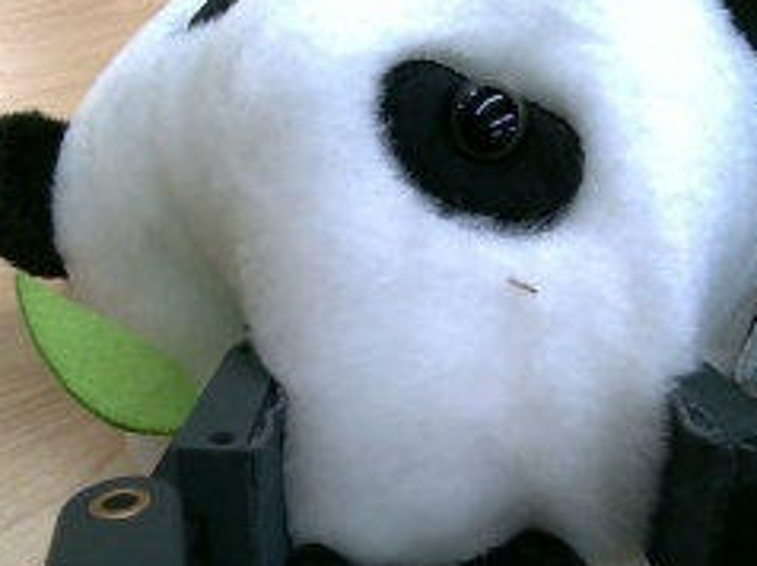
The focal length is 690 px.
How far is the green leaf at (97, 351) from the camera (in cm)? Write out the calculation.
Real size ~ 1.4 cm
Edge pixels: (71, 392), (115, 326)
Size in the image = sqrt((115 - 71)**2 + (392 - 326)**2) = 79 px
Distance from the camera = focal length * real size / size in the image = 690 * 1.4 / 79 = 12.2 cm
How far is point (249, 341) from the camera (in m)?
0.10
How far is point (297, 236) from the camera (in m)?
0.09
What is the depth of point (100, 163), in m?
0.12
